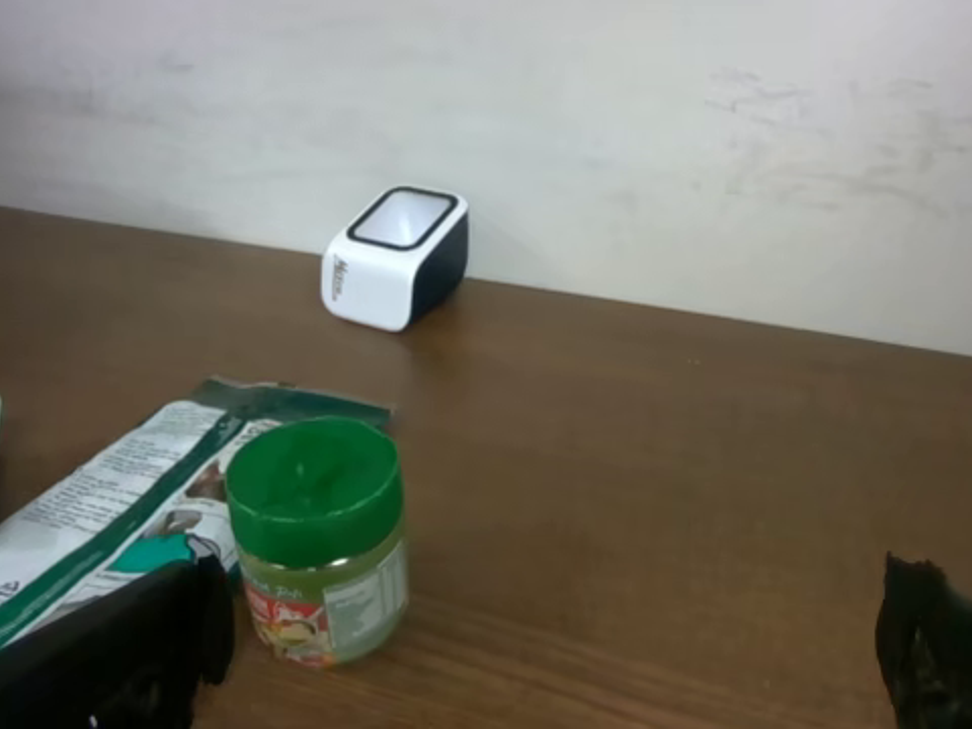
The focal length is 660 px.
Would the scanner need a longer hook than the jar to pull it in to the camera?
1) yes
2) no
1
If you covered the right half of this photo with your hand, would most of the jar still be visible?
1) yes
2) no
1
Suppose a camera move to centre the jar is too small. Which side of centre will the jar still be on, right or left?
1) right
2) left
2
